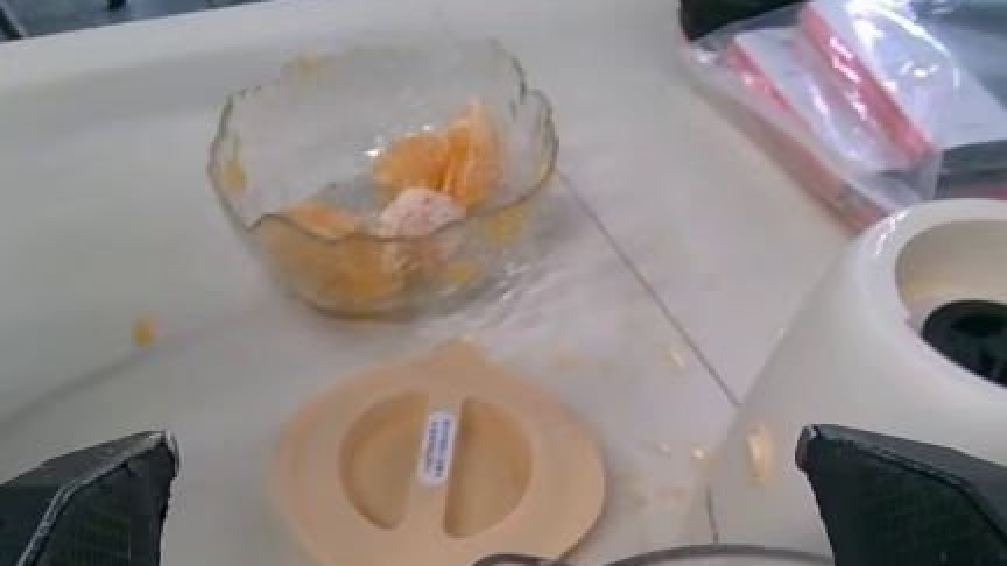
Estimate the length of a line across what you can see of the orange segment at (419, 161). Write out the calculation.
True size ≈ 4.2 cm
Opposite edges: (374, 161), (446, 161)
Size in pixels = 446 - 374 = 72 px
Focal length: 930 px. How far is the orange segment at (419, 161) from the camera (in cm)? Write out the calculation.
Distance = focal length * true size / size in pixels = 930 * 4.2 / 72 = 54.2 cm
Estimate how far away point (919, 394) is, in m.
0.253
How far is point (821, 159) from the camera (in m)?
0.523
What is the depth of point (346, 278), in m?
0.432
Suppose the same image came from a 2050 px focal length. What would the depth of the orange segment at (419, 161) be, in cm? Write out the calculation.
Distance = focal length * true size / size in pixels = 2050 * 4.2 / 72 = 119.6 cm
